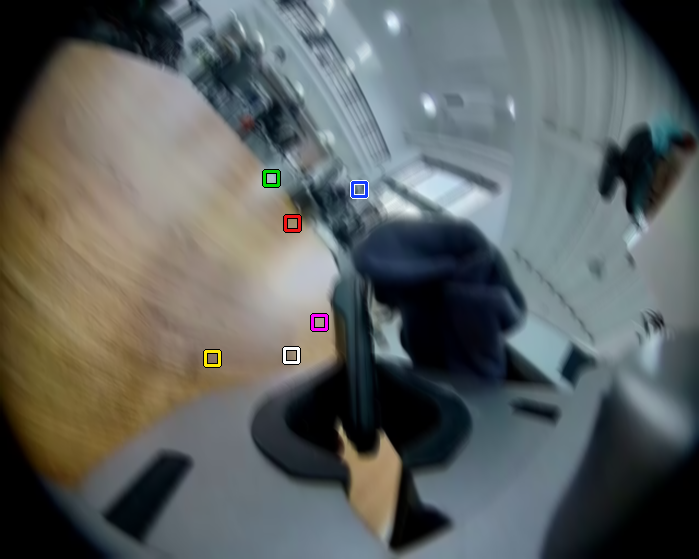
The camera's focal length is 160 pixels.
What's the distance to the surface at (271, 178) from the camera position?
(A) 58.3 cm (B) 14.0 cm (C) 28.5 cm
(A) 58.3 cm
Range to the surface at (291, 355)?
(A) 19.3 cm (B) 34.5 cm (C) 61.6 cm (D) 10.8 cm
(A) 19.3 cm
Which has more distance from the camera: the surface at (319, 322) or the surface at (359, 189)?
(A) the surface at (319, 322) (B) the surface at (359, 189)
(B) the surface at (359, 189)
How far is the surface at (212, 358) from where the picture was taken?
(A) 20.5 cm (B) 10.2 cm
(B) 10.2 cm
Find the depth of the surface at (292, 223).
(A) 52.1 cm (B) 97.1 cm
(A) 52.1 cm
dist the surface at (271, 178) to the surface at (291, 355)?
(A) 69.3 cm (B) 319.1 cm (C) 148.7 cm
(A) 69.3 cm
